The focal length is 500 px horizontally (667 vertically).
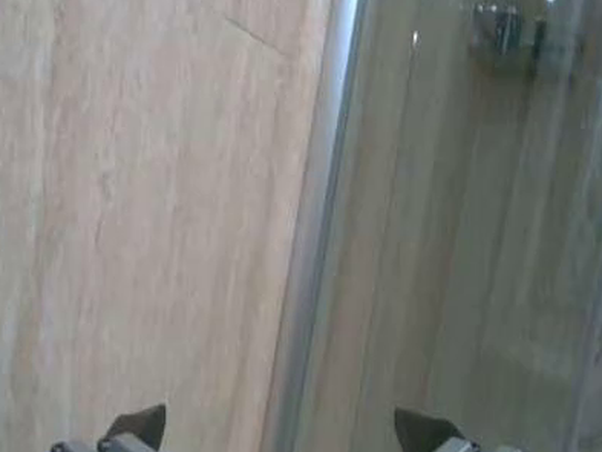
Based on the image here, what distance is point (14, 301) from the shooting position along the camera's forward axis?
1.345 feet

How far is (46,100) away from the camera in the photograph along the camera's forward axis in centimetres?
41.3

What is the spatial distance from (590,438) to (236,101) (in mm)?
509

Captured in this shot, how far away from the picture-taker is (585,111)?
628 millimetres

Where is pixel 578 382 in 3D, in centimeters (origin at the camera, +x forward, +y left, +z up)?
(60.1, -32.1, -13.7)

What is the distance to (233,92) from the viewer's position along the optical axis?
23.79 inches

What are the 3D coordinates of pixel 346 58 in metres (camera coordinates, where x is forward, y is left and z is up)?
(0.758, -0.067, 0.185)

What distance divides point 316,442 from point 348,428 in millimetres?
56

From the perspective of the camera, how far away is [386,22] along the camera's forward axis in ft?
2.480

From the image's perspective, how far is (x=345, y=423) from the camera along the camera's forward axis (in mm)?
730

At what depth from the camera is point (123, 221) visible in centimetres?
49.4

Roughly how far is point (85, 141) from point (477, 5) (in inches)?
20.97

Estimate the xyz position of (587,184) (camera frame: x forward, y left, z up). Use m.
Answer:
(0.620, -0.336, 0.035)

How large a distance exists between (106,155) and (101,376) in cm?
17.1

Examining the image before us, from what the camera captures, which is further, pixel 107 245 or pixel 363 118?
pixel 363 118

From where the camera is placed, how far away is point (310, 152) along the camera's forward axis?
2.462ft

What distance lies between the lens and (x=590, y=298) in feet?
1.982

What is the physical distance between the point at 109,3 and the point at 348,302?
0.448 metres

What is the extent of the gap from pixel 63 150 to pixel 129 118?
7.4 centimetres

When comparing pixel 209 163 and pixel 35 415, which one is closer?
pixel 35 415

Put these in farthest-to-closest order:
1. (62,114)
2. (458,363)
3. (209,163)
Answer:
(458,363), (209,163), (62,114)

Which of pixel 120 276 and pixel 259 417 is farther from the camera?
pixel 259 417

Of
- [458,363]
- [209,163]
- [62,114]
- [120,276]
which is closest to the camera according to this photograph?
[62,114]
